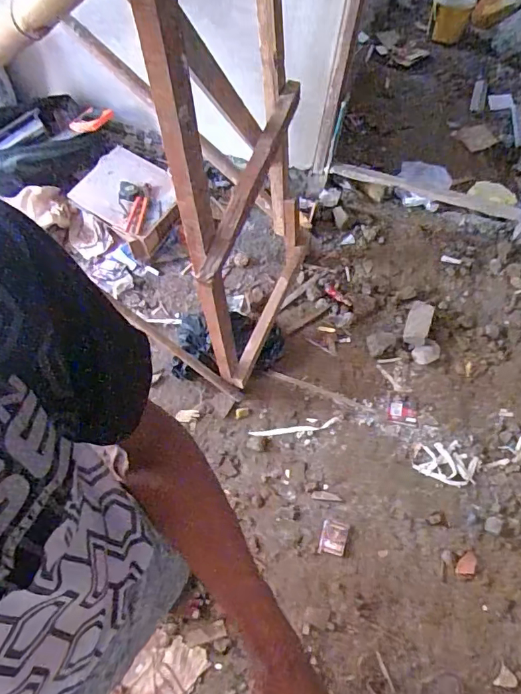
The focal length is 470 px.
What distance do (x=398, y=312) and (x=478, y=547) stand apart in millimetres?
769

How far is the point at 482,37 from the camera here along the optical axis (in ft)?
6.919

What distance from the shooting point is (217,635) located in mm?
1232

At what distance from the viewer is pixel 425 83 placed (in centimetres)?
207.6

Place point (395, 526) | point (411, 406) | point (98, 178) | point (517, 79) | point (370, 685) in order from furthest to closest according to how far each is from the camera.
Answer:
point (517, 79)
point (98, 178)
point (411, 406)
point (395, 526)
point (370, 685)

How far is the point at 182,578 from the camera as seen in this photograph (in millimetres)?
513

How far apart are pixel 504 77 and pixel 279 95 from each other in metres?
1.449

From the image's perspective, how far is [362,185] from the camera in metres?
1.766

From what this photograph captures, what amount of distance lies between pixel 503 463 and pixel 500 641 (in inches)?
18.76

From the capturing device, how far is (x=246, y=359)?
4.483 feet

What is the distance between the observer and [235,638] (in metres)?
1.233

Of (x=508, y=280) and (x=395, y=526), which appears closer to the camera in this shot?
(x=395, y=526)

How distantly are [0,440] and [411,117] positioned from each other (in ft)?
7.248

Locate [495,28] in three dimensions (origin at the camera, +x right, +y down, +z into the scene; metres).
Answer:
(1.025, -1.392, 2.056)

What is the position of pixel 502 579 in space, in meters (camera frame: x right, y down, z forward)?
(0.669, 0.643, 1.301)

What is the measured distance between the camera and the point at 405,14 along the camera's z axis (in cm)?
228.6

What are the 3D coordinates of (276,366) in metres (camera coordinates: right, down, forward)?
(0.055, 0.066, 1.585)

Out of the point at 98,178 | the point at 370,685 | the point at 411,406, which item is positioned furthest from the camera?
the point at 98,178

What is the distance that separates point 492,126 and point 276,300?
1258 mm

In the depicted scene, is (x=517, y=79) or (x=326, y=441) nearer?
(x=326, y=441)

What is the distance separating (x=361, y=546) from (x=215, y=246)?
3.107 feet

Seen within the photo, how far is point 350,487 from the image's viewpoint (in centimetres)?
141.8

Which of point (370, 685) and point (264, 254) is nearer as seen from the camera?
point (370, 685)
